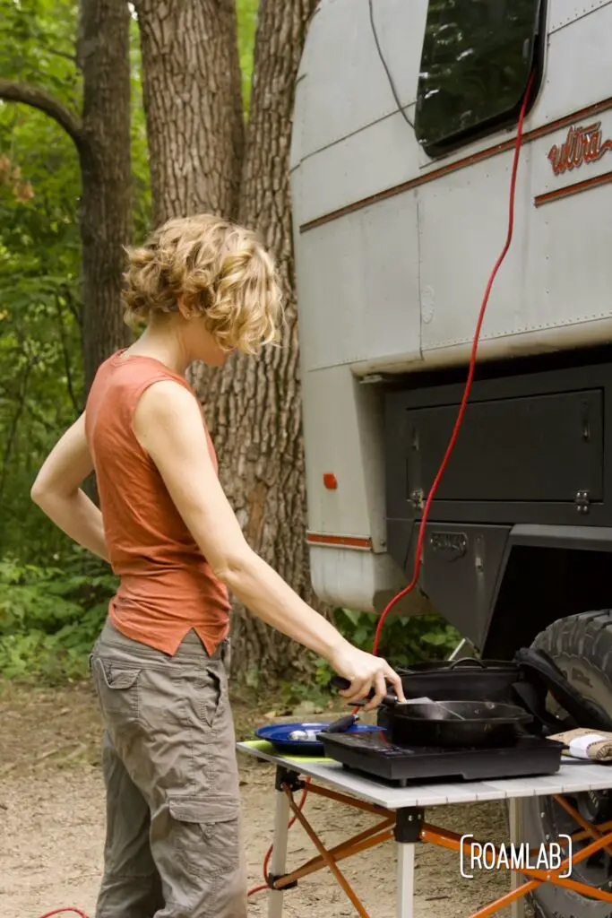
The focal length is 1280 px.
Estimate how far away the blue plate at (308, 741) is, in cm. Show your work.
Edge pixels: (256, 729), (377, 729)
Real span ≈ 29.8 cm
Apparent span = 377 - 256 = 121 px
Distance = focal length · real span / apparent span = 1280 · 29.8 / 121 = 315.2 cm
